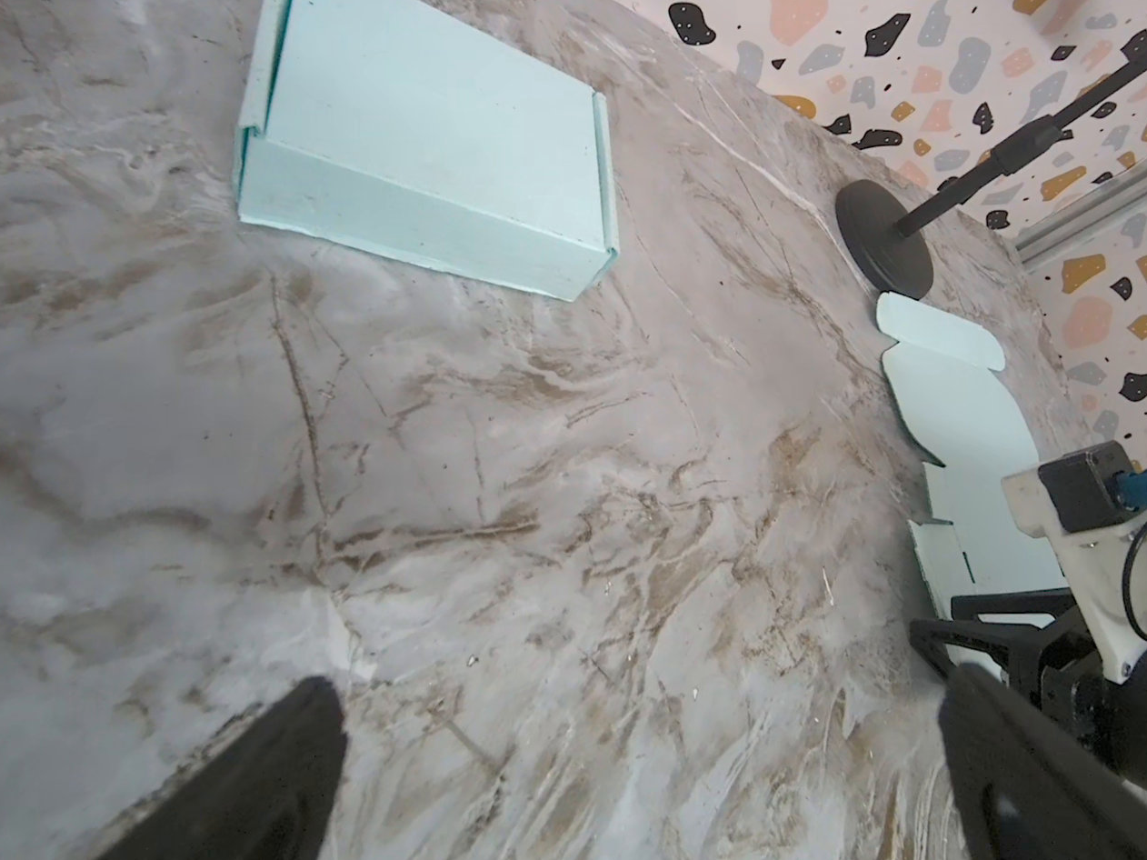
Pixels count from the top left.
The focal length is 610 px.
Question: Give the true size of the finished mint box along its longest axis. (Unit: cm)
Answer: 15.5

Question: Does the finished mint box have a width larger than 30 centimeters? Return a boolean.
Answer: false

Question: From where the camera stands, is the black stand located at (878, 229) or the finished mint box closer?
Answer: finished mint box

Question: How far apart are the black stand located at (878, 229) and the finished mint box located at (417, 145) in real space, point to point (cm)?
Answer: 40.5

